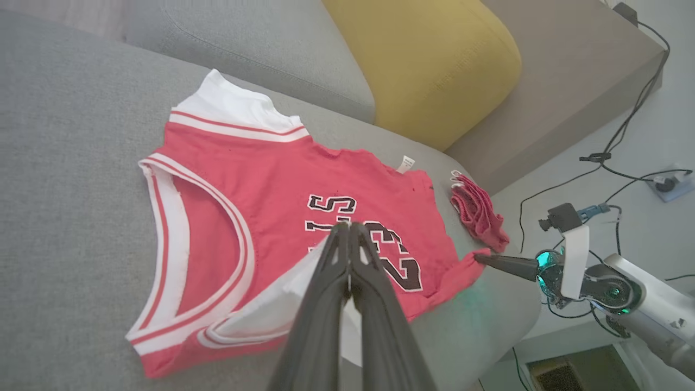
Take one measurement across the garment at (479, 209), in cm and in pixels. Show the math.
Actual size ≈ 6.9 cm
Endpoints: (461, 222), (491, 202)
Apparent size = √((491 − 461)² + (222 − 202)²) = 36 px
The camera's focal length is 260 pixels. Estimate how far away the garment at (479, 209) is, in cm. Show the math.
Depth = focal length × actual size / apparent size = 260 × 6.9 / 36 = 49.8 cm
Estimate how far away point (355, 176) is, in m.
0.389
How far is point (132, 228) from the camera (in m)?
0.194
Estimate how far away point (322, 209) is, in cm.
31.3
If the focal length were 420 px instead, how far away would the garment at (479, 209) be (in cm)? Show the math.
Depth = focal length × actual size / apparent size = 420 × 6.9 / 36 = 80.5 cm
